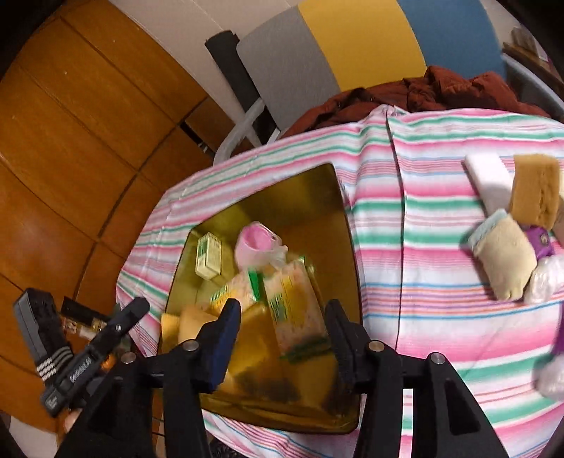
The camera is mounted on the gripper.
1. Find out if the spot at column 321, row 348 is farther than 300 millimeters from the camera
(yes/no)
No.
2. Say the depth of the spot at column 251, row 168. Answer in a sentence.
In this image, the depth of the spot at column 251, row 168 is roughly 466 millimeters.
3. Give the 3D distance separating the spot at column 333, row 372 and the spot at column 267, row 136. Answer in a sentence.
Measured point to point, the spot at column 333, row 372 and the spot at column 267, row 136 are 1216 millimeters apart.
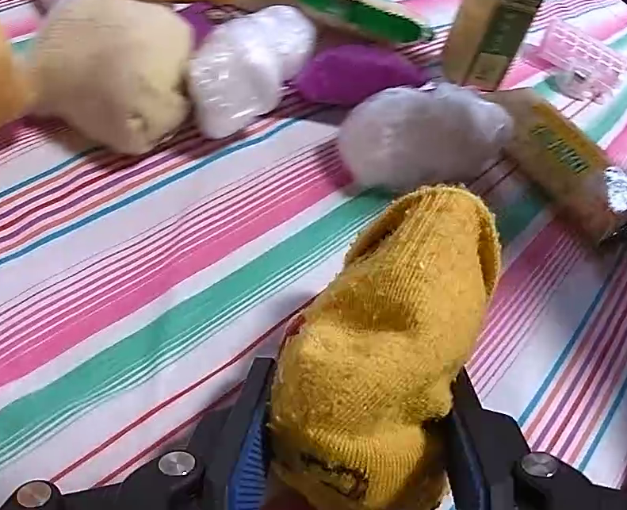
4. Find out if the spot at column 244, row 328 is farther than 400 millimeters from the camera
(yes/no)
No.
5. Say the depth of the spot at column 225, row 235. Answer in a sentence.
In this image, the depth of the spot at column 225, row 235 is roughly 170 millimeters.
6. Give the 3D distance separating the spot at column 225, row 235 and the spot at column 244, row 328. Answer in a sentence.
Measured point to point, the spot at column 225, row 235 and the spot at column 244, row 328 are 37 millimeters apart.
